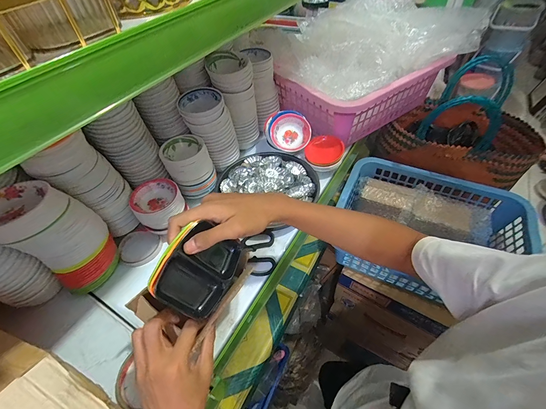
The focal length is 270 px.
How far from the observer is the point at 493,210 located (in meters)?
0.645

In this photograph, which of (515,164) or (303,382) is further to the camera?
(303,382)

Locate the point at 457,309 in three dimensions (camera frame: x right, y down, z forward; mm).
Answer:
(218, 124, 314)

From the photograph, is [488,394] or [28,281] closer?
[488,394]

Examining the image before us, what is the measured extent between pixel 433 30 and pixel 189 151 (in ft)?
1.953

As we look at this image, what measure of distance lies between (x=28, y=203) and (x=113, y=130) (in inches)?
6.47

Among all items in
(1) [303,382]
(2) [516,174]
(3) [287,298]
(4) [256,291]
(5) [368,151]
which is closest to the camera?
(4) [256,291]

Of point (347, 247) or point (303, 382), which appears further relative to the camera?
point (303, 382)

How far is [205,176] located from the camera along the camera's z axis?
1.821 ft

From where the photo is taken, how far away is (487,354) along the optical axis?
26.3 centimetres

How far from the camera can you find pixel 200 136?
0.548m

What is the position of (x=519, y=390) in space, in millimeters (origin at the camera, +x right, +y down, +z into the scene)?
(195, 147, 210)

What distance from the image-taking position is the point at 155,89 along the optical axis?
1.608 feet

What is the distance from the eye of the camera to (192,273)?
0.995 feet

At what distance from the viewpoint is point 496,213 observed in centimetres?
64.2

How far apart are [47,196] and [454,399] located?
53.7 cm

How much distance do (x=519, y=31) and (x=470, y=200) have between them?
55.22 inches

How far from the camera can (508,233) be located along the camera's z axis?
63.3cm

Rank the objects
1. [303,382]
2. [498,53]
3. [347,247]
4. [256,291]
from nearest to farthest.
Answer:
1. [347,247]
2. [256,291]
3. [303,382]
4. [498,53]

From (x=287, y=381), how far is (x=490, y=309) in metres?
0.952

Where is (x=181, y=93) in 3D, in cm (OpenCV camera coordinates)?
(-18.7, -22.8, 54.5)

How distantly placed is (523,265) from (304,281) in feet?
1.320

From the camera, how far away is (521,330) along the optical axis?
24.0cm
